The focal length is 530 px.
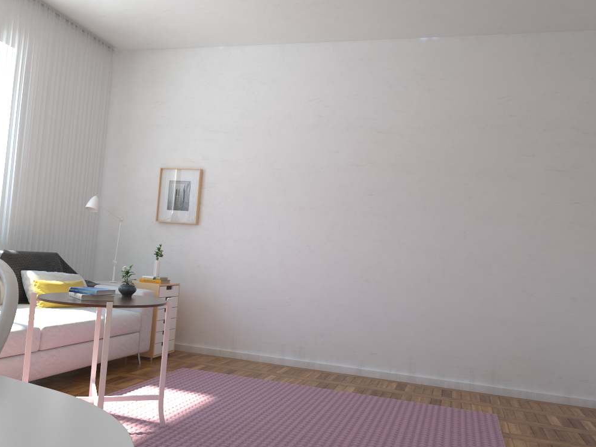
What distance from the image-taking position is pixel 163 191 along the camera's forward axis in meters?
5.13

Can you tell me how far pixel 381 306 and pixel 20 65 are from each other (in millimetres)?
3499

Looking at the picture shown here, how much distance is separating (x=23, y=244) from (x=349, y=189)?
277 cm

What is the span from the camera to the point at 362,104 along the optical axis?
4681mm

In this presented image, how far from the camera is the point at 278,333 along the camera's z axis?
15.5 feet

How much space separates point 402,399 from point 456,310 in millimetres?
923

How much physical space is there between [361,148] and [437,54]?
1.00 metres

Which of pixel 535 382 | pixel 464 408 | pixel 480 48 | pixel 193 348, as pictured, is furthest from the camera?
pixel 193 348

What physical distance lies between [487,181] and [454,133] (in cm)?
49

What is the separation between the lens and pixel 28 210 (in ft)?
14.5

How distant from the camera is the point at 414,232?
4460mm

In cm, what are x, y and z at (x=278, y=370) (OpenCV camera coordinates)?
(-16, 123, 442)

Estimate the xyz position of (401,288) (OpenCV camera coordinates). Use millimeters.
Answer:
(864, 547, 4454)

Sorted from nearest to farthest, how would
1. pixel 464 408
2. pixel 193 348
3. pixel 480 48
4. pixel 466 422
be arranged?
pixel 466 422, pixel 464 408, pixel 480 48, pixel 193 348

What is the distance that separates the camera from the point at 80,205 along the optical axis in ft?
16.4

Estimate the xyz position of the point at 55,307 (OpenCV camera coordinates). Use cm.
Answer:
(-172, 60, 377)

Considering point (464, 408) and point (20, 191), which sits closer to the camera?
point (464, 408)

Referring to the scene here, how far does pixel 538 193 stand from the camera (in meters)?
4.21

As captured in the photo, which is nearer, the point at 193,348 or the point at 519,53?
the point at 519,53

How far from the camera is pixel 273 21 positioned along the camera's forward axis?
450 cm

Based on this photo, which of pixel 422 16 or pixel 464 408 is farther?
pixel 422 16

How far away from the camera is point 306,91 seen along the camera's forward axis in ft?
15.9

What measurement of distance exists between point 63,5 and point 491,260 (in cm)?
411
